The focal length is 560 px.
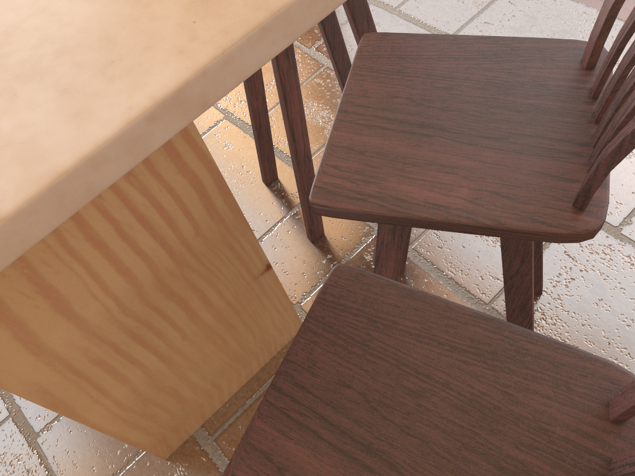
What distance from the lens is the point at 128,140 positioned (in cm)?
44

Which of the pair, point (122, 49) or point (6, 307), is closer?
point (122, 49)

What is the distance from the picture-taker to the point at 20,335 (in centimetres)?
95

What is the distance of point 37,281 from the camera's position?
35.7 inches

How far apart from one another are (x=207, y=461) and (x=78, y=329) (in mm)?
688

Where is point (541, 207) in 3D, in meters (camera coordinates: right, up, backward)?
(0.31, 0.04, -0.79)

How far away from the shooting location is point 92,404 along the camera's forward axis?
1193mm

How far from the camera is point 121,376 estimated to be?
1.21 m

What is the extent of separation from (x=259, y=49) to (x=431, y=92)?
52 centimetres

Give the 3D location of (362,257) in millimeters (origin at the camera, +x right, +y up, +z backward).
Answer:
(143, -63, -1779)

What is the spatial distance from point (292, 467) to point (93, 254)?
51cm

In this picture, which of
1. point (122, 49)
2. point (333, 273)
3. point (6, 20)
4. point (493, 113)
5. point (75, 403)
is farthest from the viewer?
point (75, 403)

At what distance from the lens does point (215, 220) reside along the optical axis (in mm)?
1126

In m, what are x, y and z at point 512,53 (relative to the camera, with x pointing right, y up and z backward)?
(0.33, 0.31, -0.95)

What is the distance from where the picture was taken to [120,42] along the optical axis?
19.4 inches

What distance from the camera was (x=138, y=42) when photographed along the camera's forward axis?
1.60 ft

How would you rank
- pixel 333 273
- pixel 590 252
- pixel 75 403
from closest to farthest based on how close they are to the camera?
pixel 333 273, pixel 75 403, pixel 590 252

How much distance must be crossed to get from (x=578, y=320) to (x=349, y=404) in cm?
109

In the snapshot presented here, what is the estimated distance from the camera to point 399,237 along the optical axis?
103 centimetres

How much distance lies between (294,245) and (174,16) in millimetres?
1371

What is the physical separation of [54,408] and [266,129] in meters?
1.02

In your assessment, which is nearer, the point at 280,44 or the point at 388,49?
the point at 280,44

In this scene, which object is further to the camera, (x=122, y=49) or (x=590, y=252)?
(x=590, y=252)
